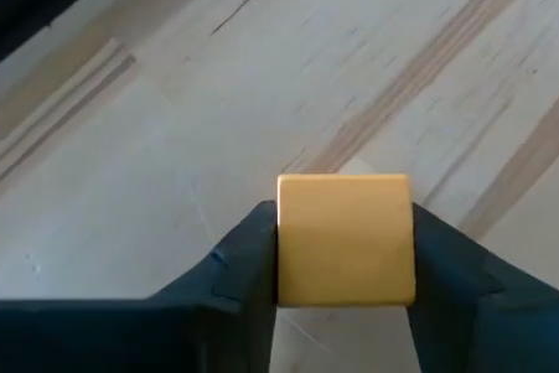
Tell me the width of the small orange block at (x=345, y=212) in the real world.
I'd say 1.1 in.
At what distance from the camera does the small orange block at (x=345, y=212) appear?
Roughly 3.5 in from the viewpoint.
